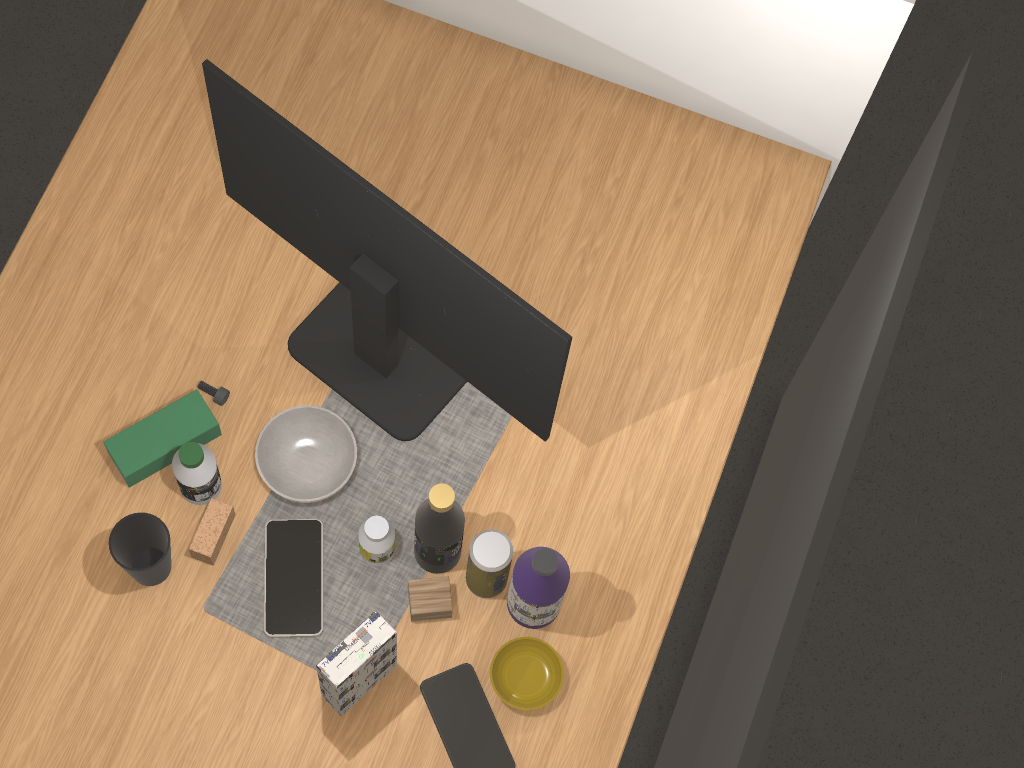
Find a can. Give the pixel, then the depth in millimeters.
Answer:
[489,563], 2220 millimeters

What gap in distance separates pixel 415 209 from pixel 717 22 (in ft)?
1.570

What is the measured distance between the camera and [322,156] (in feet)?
6.720

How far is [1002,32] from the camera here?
12.262ft

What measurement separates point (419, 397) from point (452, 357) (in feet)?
0.540

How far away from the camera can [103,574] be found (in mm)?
2325

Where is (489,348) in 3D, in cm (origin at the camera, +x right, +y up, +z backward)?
(-2.6, 4.1, -216.0)

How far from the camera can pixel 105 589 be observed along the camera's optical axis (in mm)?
2318

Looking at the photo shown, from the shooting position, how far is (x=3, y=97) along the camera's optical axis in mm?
3553

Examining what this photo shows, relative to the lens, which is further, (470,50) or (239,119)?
(470,50)

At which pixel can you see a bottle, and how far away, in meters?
[196, 473], 2.274 meters

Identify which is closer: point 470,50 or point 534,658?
point 534,658

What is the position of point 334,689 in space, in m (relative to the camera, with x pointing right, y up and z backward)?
(-0.205, -0.353, -2.144)

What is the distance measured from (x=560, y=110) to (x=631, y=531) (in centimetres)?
61.9

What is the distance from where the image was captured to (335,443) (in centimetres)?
239.0

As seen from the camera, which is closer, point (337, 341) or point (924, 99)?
point (337, 341)

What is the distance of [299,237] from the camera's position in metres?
2.314

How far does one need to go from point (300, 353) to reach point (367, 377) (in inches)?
3.71

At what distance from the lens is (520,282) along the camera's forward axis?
250.3cm
